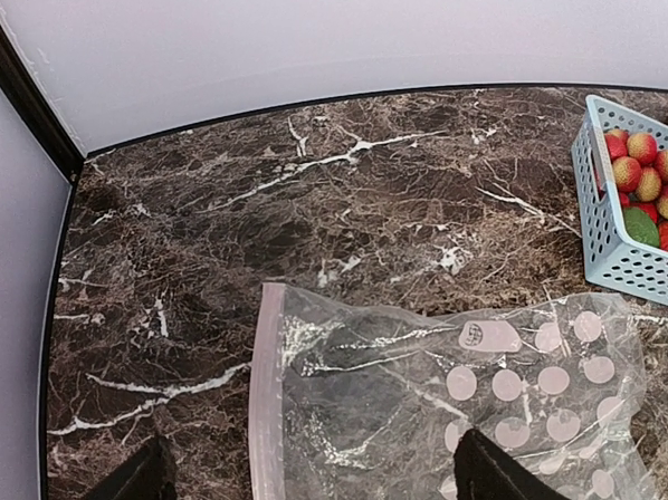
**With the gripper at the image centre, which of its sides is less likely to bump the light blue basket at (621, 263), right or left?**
Left

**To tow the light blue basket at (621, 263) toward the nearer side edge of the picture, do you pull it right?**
Yes

